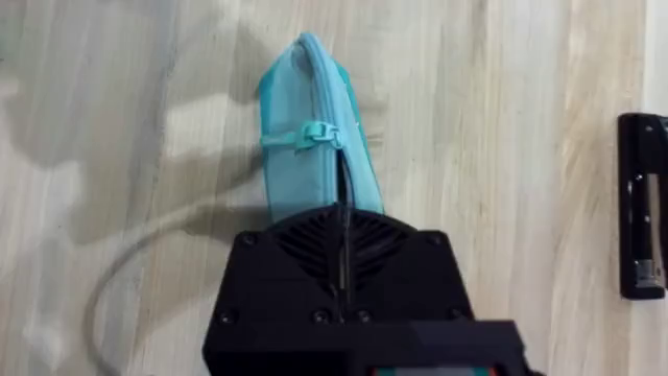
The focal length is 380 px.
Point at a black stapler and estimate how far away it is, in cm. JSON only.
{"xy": [642, 204], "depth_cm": 36.9}
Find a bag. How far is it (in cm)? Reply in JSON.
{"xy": [305, 167], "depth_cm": 25.1}
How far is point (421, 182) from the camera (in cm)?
34.7
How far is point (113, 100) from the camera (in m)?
0.302
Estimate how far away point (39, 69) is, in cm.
29.3
